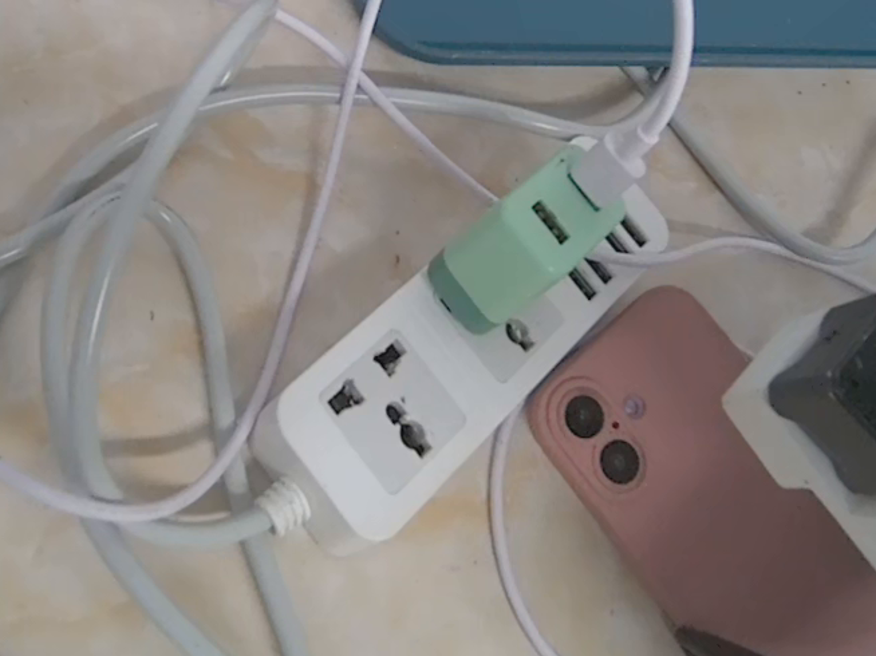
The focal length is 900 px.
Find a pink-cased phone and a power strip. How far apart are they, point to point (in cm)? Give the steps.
Pink-cased phone: at (726, 579), depth: about 28.0 cm
Power strip: at (397, 406), depth: about 25.7 cm
Gap across the image: about 11.7 cm
Depth gap = 28.0 - 25.7 = 2.3 cm
Straight-line distance = sqrt(gap across the image^2 + depth gap^2) = sqrt(11.7^2 + 2.3^2) = 11.9 cm
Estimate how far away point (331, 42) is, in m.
0.330
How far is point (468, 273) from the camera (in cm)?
24.9
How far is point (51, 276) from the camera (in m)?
0.250
